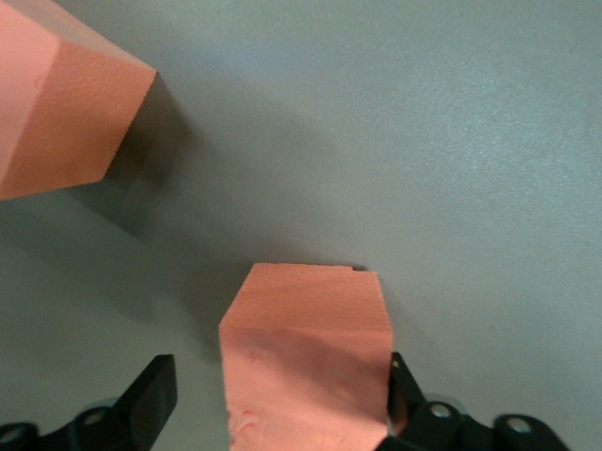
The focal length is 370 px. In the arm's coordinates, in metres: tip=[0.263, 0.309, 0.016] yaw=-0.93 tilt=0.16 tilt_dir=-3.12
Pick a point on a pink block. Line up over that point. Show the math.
Pink block: at (73, 89)
Spot straight below the gripper: (279, 359)
Gap right in the image ≈ -0.062 m
Gap up in the image ≈ 0.113 m
Image right, in the arm's axes = (cos(yaw), sin(yaw)) = (cos(-0.93), sin(-0.93)) = (0.598, -0.802)
Image up, in the arm's axes = (-sin(yaw), cos(yaw)) = (0.802, 0.598)
Move = gap right × image right + gap up × image up = -0.062 × (0.598, -0.802) + 0.113 × (0.802, 0.598) = (0.054, 0.117) m
Target = tip + move = (0.263, 0.309) + (0.054, 0.117) = (0.317, 0.426) m
Distance to move = √(0.054² + 0.117²) = 0.129 m
Lined up before moving (within 0.02 m)? 0.129 ≥ 0.02, so no
